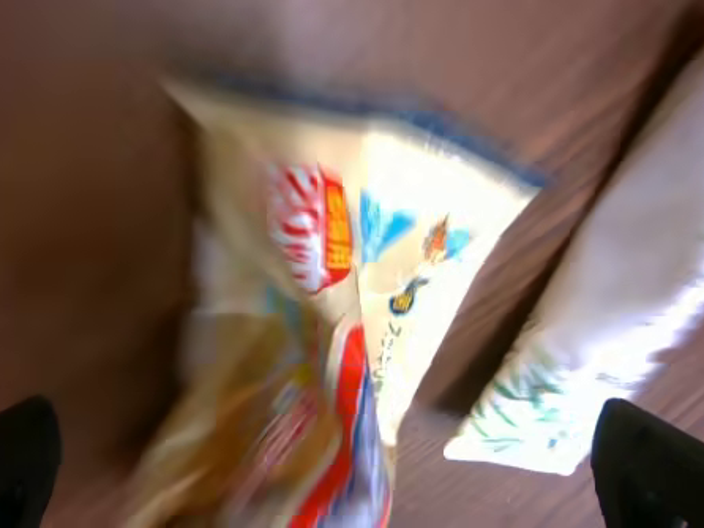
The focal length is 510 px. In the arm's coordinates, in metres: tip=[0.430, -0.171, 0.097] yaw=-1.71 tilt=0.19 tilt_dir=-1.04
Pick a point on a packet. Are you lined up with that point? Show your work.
Packet: pixel (333, 277)
Going straight down, the gripper lands at: (286, 291)
Error right in the image ≈ 0.013 m
Error up in the image ≈ 0.006 m
Image right, in the arm's axes = (cos(yaw), sin(yaw)) = (cos(-1.71), sin(-1.71)) = (-0.139, -0.990)
Image up, in the arm's axes = (-sin(yaw), cos(yaw)) = (0.990, -0.139)
Move = error right × image right + error up × image up = 0.013 × (-0.139, -0.990) + 0.006 × (0.990, -0.139) = (0.004, -0.014) m
Target = tip + move = (0.430, -0.171) + (0.004, -0.014) = (0.434, -0.185) m
Distance to move = √(0.004² + (-0.014)²) = 0.015 m
Lined up (within 0.02 m)? 0.015 < 0.02, so yes
